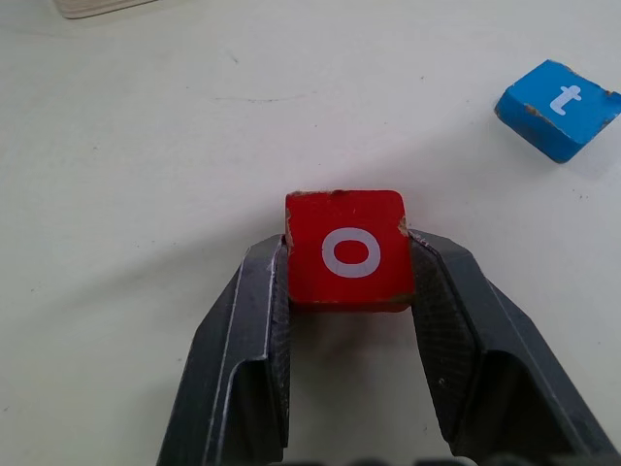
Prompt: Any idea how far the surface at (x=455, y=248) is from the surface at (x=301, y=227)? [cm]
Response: It's about 3.7 cm.

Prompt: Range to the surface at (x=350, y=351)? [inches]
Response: Estimated at 4.0 in.

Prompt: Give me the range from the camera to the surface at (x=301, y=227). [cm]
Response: Estimated at 9.7 cm.

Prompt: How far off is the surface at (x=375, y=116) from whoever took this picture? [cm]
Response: The depth is 13.8 cm.

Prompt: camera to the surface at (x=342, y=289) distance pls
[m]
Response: The camera is 0.090 m from the surface at (x=342, y=289).

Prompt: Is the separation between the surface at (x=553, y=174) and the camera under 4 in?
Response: No

